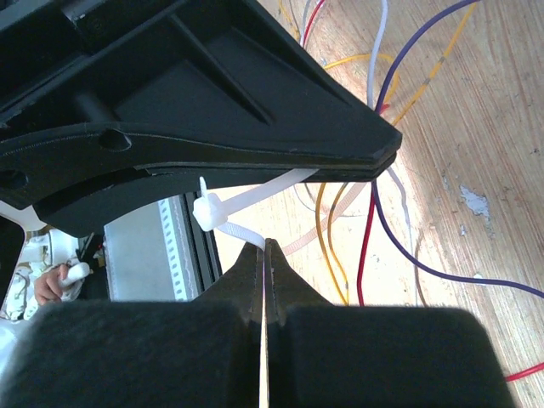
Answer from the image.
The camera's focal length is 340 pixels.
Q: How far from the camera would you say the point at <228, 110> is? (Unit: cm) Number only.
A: 10.4
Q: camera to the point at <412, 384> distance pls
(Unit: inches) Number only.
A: 1.2
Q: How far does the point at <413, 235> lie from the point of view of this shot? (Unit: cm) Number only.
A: 17.5
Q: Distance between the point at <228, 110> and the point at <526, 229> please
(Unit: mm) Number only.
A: 128
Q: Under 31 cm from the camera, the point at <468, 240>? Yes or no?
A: Yes
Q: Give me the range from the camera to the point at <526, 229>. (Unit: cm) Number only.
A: 13.6
